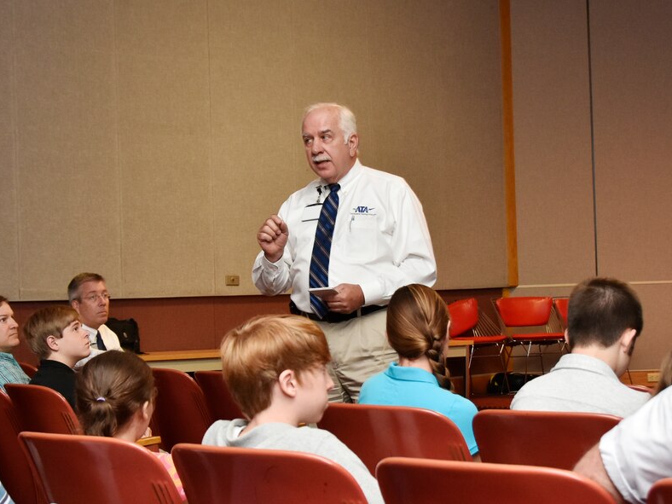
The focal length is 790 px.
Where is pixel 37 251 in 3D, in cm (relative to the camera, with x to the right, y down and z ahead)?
(-222, -1, 582)

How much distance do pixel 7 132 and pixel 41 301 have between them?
127 cm

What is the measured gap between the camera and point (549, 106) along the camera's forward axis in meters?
8.06

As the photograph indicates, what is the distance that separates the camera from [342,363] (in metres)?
3.01

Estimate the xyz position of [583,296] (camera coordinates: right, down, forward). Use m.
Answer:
(0.71, 0.13, 2.26)

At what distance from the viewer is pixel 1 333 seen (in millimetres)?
4015

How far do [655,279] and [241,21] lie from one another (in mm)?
4815

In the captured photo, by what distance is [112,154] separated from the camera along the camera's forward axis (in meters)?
6.16

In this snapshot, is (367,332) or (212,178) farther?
(212,178)

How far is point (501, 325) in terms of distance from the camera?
25.9 feet

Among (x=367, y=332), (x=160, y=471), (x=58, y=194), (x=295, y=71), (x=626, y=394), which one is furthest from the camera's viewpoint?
(x=295, y=71)

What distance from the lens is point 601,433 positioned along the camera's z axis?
1.68 metres

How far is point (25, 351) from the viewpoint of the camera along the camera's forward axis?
230 inches

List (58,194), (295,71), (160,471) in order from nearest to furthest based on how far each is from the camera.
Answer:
1. (160,471)
2. (58,194)
3. (295,71)

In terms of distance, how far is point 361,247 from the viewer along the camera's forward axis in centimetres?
315

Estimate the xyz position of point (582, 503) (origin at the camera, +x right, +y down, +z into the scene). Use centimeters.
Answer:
(33, 34, 105)

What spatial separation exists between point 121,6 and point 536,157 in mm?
4275

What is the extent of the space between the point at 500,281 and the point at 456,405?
586 centimetres

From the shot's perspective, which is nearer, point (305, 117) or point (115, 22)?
point (305, 117)

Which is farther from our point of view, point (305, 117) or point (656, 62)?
point (656, 62)

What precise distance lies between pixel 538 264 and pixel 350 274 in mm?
5312

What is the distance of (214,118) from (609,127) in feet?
13.4

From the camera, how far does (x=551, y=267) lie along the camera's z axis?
8014mm
